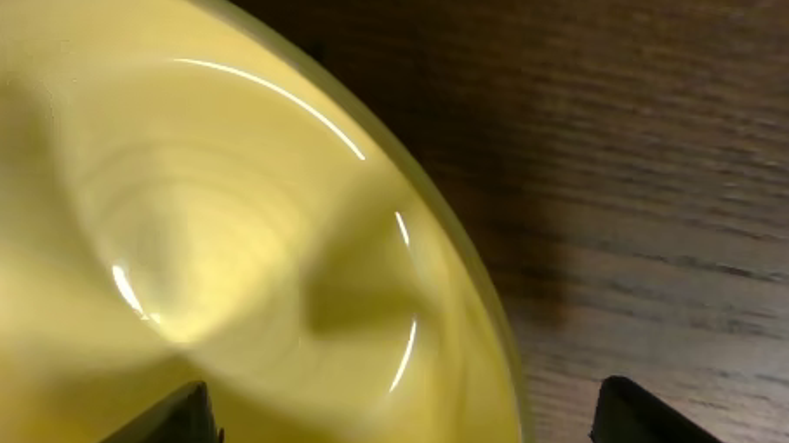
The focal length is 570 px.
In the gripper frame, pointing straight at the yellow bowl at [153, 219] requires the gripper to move up.
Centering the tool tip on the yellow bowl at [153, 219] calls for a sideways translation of 1.9 inches left.
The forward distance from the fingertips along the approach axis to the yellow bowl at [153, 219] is 0.9 inches.
